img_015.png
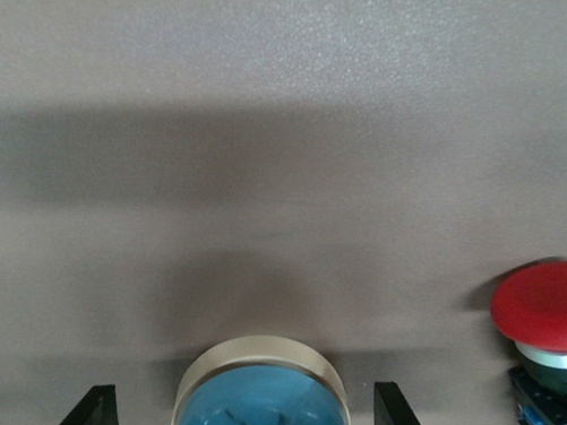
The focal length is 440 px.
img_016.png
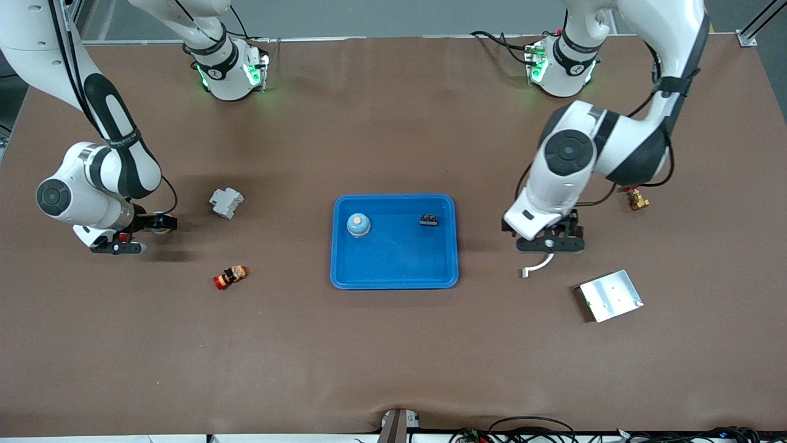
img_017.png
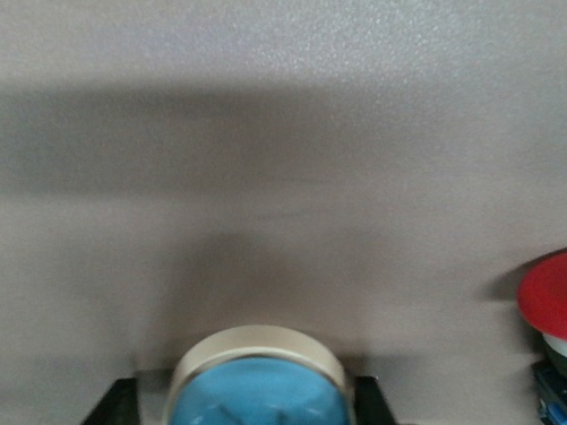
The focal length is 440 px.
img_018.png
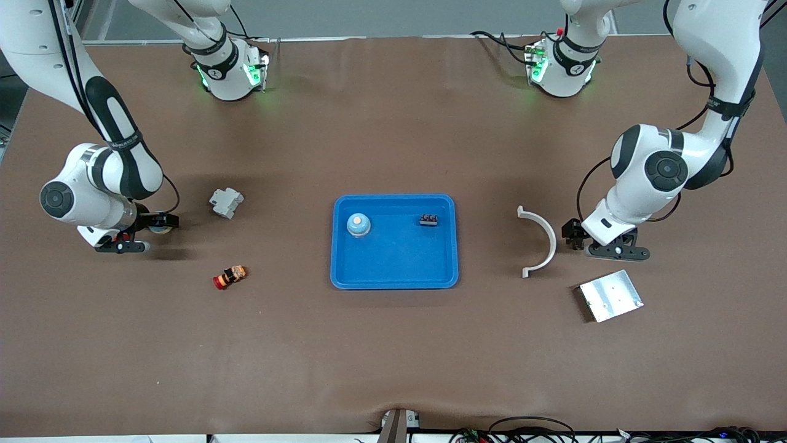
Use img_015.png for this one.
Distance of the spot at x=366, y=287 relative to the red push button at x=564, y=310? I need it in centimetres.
around 5.8 cm
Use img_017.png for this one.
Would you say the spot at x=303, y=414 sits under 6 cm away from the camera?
no
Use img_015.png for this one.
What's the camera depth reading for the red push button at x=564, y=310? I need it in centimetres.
around 12.6 cm
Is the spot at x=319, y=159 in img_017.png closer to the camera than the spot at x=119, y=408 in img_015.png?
yes
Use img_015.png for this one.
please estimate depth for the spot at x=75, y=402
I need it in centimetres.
around 15.5 cm
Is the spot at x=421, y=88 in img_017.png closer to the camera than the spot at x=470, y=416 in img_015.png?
yes
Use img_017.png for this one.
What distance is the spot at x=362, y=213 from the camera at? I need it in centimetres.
around 13.0 cm
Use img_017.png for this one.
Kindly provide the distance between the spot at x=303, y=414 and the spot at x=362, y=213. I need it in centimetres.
around 6.0 cm
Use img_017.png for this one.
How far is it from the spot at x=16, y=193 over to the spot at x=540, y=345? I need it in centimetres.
around 17.2 cm
